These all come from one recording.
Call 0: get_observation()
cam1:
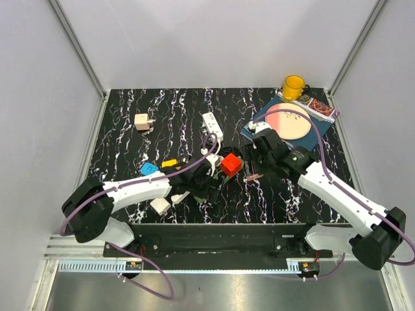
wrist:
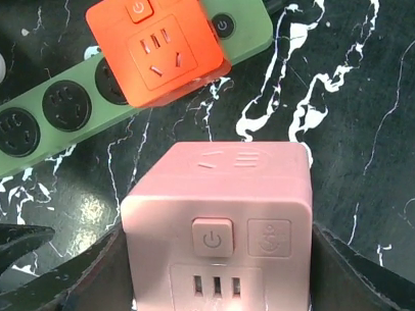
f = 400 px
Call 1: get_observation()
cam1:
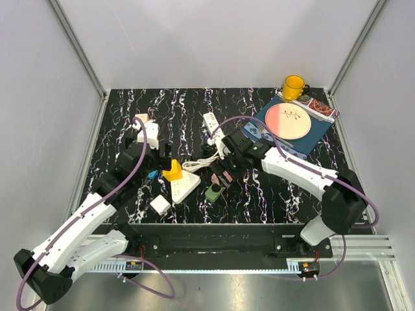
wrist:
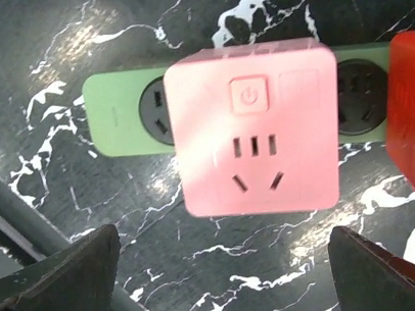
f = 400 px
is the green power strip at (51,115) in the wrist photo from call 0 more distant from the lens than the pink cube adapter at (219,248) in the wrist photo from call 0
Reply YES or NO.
YES

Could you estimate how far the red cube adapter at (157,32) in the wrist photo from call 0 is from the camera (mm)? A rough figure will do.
221 millimetres from the camera.

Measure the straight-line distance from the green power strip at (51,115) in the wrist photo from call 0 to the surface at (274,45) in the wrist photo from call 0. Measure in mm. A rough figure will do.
About 171 millimetres.

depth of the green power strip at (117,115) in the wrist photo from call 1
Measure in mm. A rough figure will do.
Close to 215 millimetres.

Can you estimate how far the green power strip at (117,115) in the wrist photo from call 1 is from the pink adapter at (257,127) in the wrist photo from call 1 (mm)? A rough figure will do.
Roughly 98 millimetres.

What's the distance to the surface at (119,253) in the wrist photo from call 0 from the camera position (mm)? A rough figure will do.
117 millimetres from the camera.

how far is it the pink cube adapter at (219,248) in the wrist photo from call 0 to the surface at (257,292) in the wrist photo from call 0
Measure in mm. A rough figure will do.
Looks like 20 millimetres.

